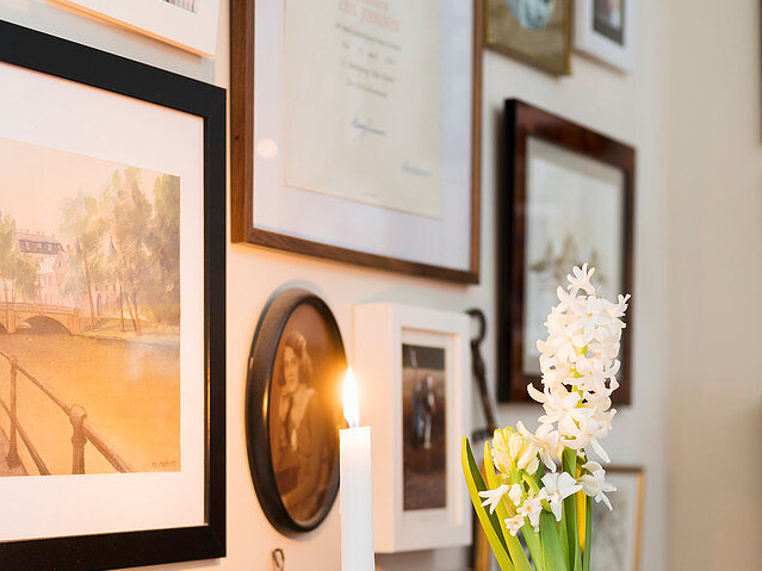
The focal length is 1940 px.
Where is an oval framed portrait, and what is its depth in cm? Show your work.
Location: (295, 408)
Edge pixels: (292, 534), (297, 287)
Apparent size = sqrt((297 - 292)^2 + (534 - 287)^2) = 247 px
True size: about 17.1 cm
Distance from the camera = focal length * true size / apparent size = 1940 * 17.1 / 247 = 134.3 cm
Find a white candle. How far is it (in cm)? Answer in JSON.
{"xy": [358, 565], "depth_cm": 114.0}
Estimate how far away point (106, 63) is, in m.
1.172
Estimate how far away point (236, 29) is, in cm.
128.5
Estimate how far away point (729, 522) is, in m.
1.872
